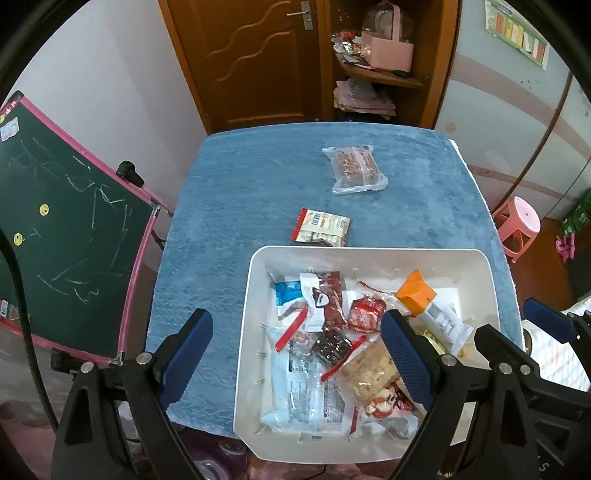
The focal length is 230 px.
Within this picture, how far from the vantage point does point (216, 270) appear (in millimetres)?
350

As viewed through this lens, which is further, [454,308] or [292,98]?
[292,98]

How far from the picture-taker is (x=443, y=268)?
275 mm

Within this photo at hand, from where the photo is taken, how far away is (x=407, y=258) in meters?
0.26

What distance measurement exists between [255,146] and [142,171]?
0.74m

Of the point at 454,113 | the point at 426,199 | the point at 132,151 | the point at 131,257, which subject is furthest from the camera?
the point at 132,151

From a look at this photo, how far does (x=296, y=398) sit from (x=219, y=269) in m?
0.23

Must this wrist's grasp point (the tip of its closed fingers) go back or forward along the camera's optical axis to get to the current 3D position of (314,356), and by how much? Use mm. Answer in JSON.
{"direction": "forward", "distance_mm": 115}

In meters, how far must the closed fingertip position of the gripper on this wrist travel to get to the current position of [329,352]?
0.15

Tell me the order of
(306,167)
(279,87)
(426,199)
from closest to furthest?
(426,199)
(306,167)
(279,87)

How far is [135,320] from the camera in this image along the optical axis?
0.85 m

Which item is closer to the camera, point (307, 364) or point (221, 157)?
point (307, 364)

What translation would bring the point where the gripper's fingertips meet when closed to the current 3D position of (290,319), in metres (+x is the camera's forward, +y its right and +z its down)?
(0.170, -0.004, 0.058)

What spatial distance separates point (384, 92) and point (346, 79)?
0.927 ft

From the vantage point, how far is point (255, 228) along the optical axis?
0.38m

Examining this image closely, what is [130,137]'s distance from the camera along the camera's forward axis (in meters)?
0.72

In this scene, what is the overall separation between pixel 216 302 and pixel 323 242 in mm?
187

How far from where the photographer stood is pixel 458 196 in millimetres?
371

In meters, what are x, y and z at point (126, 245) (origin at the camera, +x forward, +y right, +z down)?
(0.505, -0.460, -0.019)

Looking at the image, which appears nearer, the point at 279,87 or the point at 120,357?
the point at 120,357

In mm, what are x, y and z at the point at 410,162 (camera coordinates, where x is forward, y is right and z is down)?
(420, 254, -195)

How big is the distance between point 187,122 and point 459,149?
150.9 cm

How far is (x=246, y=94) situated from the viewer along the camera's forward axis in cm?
117.4

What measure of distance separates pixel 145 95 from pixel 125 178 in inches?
25.16

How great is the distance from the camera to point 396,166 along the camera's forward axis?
41.8 centimetres

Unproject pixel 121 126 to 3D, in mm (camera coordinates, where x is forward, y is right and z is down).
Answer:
(644, -730, -535)

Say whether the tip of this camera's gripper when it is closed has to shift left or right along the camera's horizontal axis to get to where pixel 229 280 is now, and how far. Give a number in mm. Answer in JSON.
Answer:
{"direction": "left", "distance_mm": 98}
